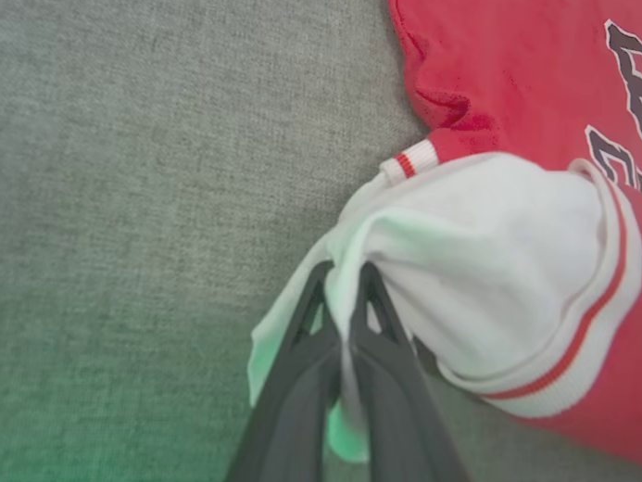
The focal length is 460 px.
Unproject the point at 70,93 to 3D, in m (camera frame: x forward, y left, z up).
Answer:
(0.106, 0.058, 0.034)

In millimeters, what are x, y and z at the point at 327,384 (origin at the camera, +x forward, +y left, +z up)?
(71, -1, -22)

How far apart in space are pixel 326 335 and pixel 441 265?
29 mm

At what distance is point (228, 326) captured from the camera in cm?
10.8

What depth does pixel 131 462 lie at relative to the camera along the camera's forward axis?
9.6cm

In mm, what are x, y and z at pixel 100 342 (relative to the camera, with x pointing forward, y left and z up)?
(98, 45, -21)

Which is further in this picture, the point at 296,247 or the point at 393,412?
the point at 296,247

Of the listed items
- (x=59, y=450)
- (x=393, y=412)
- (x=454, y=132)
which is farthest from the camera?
(x=454, y=132)

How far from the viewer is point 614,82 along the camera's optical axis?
7.68 inches

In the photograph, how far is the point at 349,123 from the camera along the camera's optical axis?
13.2cm

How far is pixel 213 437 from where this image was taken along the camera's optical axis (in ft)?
0.335

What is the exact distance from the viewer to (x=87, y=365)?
0.096 meters

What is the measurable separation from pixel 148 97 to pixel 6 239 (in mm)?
44

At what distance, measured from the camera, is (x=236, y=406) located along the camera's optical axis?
0.105m

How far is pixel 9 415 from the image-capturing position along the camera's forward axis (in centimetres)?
9.0

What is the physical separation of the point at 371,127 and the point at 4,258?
9.6cm

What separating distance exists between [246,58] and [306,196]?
0.043 meters

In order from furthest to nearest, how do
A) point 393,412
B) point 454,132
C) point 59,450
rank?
point 454,132
point 59,450
point 393,412

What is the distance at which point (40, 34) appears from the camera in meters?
0.106

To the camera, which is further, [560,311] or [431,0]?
[431,0]

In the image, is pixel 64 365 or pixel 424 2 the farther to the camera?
pixel 424 2
